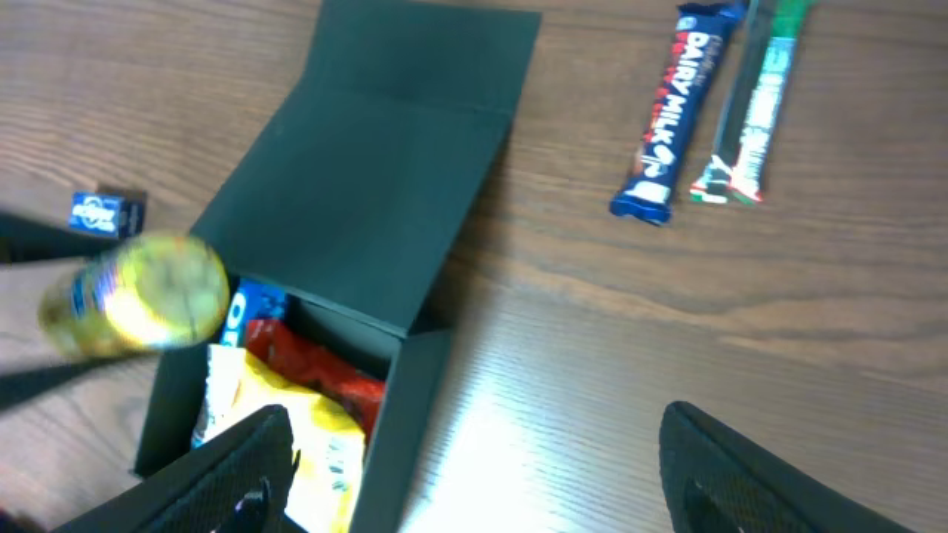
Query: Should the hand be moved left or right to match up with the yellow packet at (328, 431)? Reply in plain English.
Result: Left, no doubt.
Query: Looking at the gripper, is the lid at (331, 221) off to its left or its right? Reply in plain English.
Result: Easy: left.
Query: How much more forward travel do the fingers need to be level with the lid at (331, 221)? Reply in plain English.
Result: Approx. 249 millimetres.
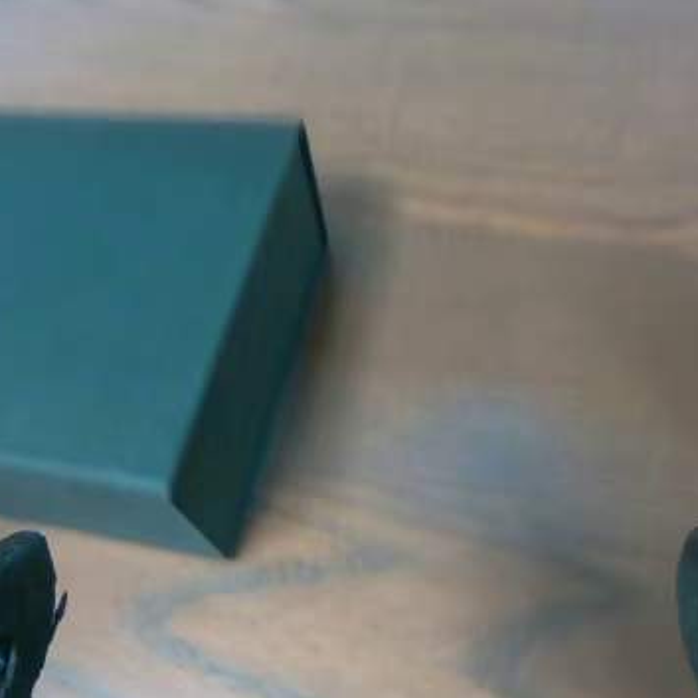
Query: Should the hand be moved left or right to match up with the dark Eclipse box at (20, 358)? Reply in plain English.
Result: Left, no doubt.
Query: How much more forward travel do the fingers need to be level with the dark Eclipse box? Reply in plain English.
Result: Approx. 140 millimetres.
